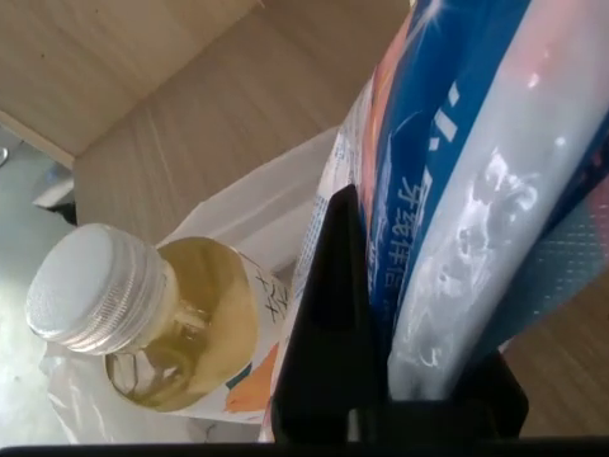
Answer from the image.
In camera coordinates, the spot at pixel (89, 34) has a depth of 491 mm.
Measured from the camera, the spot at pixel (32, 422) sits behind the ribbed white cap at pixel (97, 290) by 1302 mm.
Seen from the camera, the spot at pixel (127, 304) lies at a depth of 128 mm.
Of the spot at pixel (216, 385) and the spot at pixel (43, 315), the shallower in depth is the spot at pixel (43, 315).
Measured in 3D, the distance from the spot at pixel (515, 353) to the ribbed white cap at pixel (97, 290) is 229 mm.
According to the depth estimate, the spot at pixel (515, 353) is 241 mm from the camera.
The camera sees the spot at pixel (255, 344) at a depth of 156 mm.
